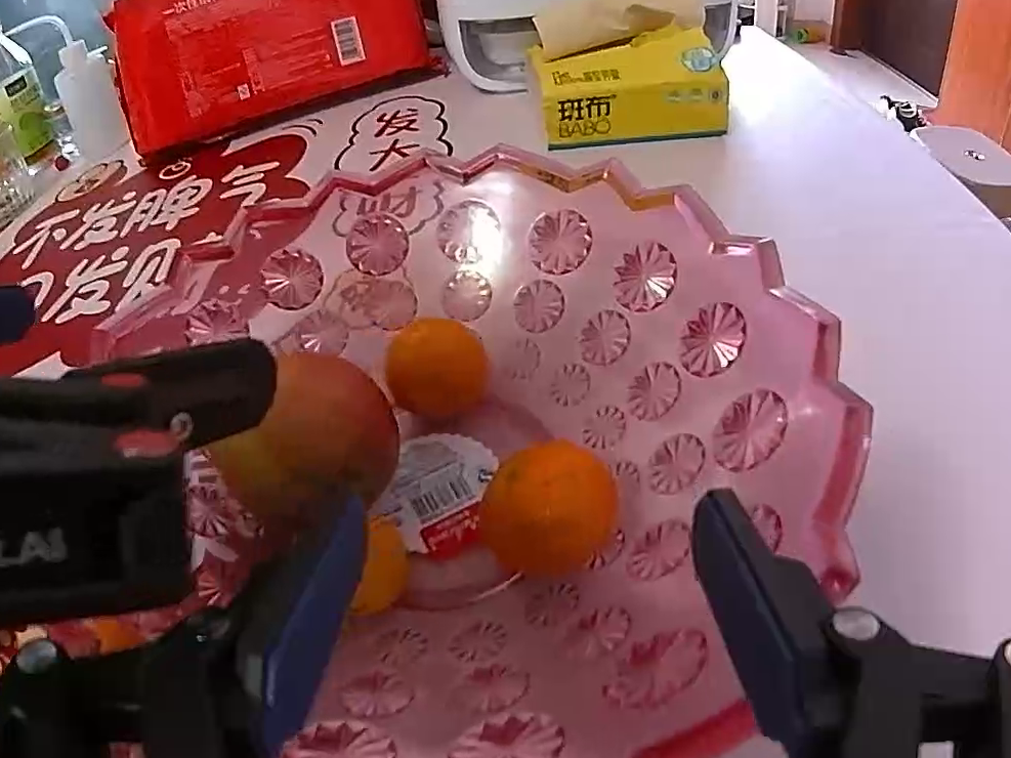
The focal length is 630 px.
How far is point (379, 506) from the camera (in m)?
0.228
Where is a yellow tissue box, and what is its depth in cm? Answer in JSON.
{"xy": [655, 85], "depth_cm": 39.3}
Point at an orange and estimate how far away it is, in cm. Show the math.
Pixel: (552, 501)
Opposite edges: (499, 559), (599, 459)
Span in the image = sqrt((599 - 499)**2 + (559 - 459)**2) = 141 px
Actual span ~ 4.4 cm
Distance from the camera = focal length * actual span / span in the image = 630 * 4.4 / 141 = 19.7 cm
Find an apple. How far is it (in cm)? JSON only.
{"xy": [330, 432], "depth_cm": 18.7}
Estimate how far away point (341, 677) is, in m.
0.162
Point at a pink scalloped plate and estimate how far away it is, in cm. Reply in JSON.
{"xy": [517, 714], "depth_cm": 13.9}
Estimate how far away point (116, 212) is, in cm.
43.4
